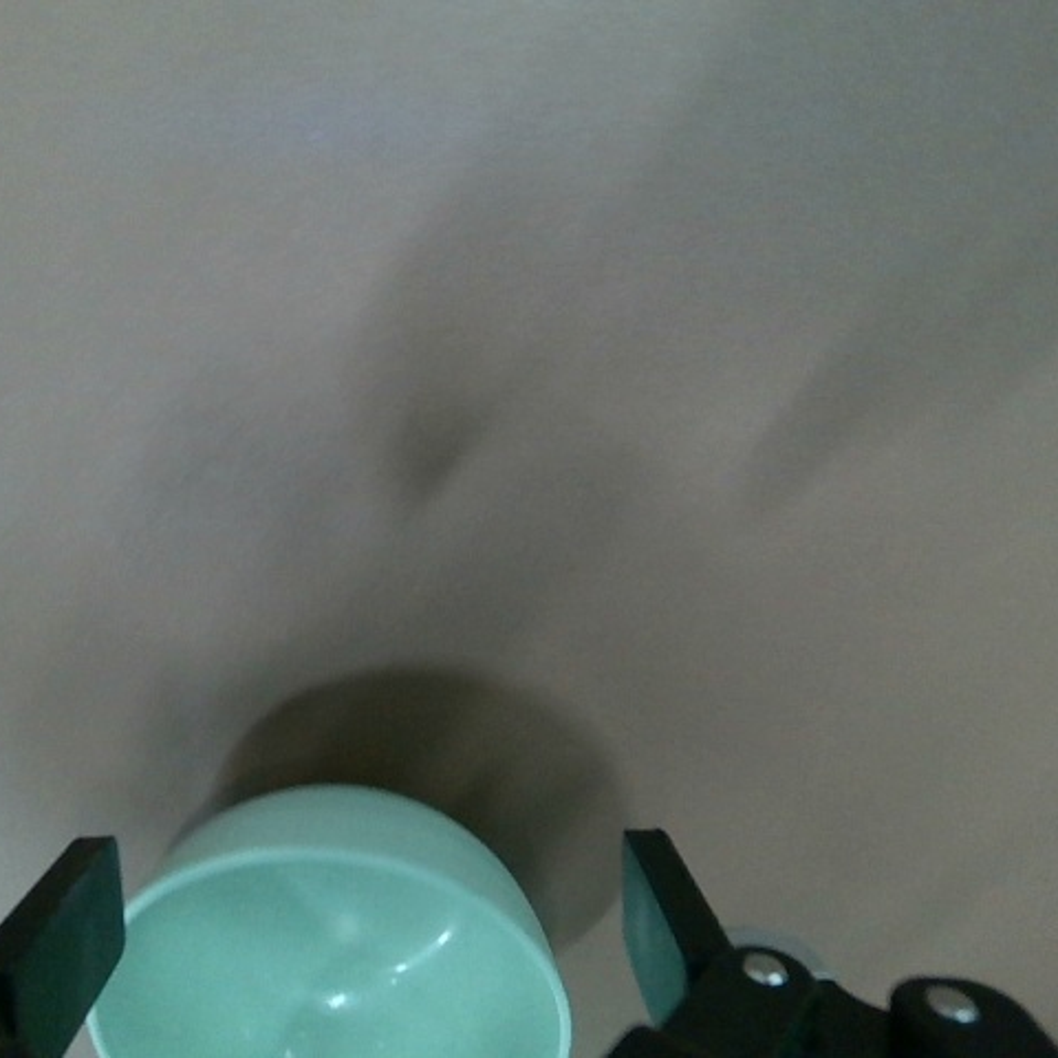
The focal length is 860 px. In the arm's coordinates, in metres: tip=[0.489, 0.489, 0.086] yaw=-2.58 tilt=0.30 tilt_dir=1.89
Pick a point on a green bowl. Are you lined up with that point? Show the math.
Green bowl: at (340, 935)
Going straight down, the gripper lands at: (413, 621)
Offset right in the image ≈ -0.023 m
Offset up in the image ≈ -0.105 m
Image right, in the arm's axes = (cos(yaw), sin(yaw)) = (cos(-2.58), sin(-2.58)) = (-0.846, -0.533)
Image up, in the arm's axes = (-sin(yaw), cos(yaw)) = (0.533, -0.846)
Move = offset right * image right + offset up * image up = -0.023 * (-0.846, -0.533) + (-0.105) * (0.533, -0.846) = (-0.037, 0.101) m
New position = tip + move = (0.489, 0.489) + (-0.037, 0.101) = (0.452, 0.590) m
Distance to move = sqrt((-0.037)^2 + 0.101^2) = 0.108 m
Lined up (within 0.02 m)? 0.108 >= 0.02, so no
